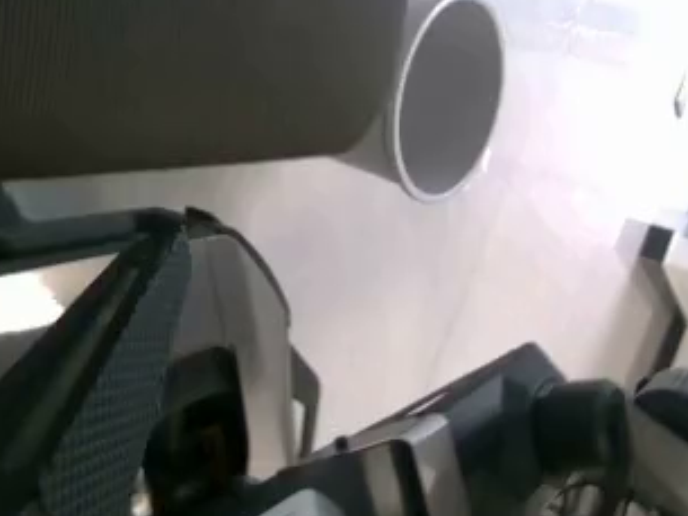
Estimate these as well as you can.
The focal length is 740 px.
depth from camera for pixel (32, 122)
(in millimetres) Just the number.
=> 207
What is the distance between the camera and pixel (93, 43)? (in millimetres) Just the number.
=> 209
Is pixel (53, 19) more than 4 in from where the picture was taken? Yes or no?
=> Yes
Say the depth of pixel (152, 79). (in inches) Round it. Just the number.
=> 9
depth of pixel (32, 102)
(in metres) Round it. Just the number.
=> 0.20
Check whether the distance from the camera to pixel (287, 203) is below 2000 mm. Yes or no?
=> Yes
